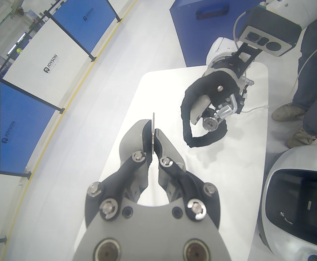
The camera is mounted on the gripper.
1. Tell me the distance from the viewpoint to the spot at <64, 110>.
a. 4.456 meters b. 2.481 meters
b
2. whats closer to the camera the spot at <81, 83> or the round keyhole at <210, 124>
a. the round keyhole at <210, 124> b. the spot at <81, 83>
a
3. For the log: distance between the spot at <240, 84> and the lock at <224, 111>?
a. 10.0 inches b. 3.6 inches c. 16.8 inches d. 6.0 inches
b
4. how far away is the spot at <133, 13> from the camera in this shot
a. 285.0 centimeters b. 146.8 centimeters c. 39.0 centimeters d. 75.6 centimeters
a
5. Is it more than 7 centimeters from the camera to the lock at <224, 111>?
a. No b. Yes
b
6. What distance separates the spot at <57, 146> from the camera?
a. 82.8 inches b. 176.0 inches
a
